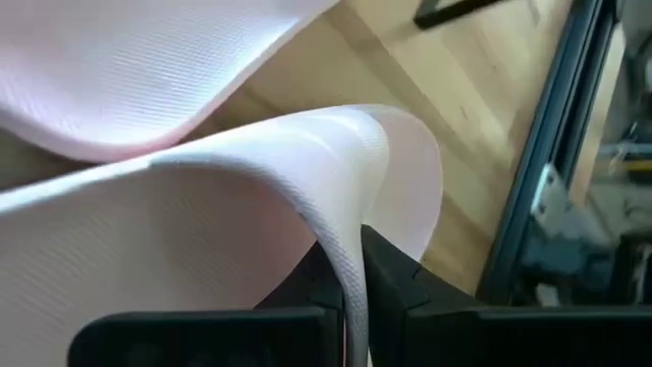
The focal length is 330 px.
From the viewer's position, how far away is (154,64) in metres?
0.122

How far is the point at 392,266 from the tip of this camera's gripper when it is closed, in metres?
0.034

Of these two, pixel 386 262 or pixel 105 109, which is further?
pixel 105 109

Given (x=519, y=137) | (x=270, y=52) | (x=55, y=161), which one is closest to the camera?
(x=55, y=161)

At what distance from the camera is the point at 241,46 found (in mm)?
141

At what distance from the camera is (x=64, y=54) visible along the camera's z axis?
0.107m

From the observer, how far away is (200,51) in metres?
0.131

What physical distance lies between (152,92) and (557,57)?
0.404m

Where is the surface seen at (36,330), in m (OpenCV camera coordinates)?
(-0.096, 0.049, 0.109)

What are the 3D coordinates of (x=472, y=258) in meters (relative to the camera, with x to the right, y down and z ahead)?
(0.123, 0.062, 0.275)

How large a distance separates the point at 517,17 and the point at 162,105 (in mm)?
317

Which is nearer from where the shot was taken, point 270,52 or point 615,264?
point 270,52

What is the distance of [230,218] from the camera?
0.469 ft

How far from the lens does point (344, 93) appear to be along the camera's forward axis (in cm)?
18.5

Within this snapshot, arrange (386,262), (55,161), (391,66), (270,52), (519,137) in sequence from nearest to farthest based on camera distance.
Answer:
(386,262) → (55,161) → (270,52) → (391,66) → (519,137)

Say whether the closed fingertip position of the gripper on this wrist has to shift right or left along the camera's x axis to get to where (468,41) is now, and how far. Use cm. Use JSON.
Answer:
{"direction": "right", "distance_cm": 9.9}

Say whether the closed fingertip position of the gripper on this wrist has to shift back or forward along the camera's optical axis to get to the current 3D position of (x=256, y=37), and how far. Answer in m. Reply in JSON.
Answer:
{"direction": "forward", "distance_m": 0.036}

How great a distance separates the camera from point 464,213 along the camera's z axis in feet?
0.864

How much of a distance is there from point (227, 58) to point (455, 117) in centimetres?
17.9

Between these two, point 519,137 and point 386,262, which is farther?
point 519,137

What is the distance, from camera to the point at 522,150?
0.318m

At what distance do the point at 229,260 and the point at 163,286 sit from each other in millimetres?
27

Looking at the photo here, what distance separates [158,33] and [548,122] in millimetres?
350

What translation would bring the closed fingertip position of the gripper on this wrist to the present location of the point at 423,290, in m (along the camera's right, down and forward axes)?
(0.009, 0.002, -0.044)

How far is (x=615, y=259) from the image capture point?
23.5 centimetres

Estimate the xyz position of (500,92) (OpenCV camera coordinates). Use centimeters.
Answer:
(15.3, -8.0, 28.7)
